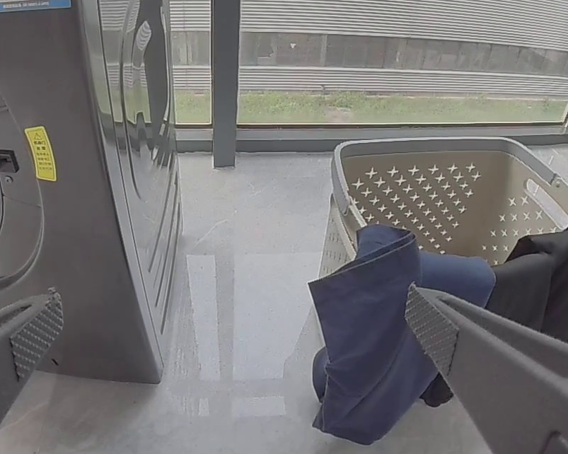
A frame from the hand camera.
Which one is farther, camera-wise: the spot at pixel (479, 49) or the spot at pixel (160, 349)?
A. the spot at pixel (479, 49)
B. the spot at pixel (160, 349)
A

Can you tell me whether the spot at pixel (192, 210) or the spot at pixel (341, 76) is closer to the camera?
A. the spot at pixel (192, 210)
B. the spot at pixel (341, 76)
A

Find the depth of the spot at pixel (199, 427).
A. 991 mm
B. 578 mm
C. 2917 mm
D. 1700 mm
B

